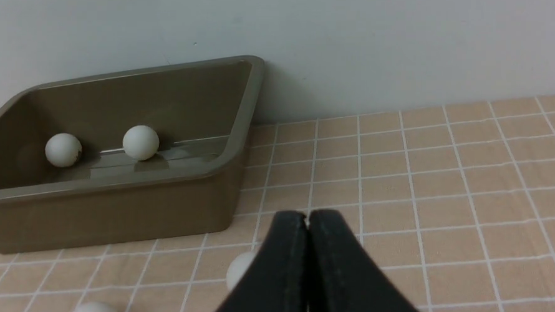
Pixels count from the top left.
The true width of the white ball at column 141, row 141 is 4 cm.
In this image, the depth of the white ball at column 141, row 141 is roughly 64 cm.
